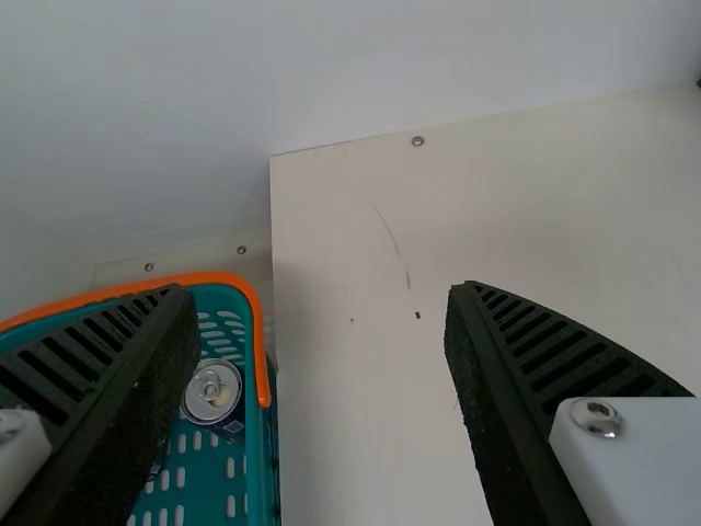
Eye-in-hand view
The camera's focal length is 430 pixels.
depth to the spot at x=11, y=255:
49.2 cm
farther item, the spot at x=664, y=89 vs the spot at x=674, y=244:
the spot at x=664, y=89
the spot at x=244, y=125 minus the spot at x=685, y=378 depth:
12.9 cm
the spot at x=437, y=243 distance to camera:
40.7 cm
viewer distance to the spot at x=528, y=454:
6.8 cm
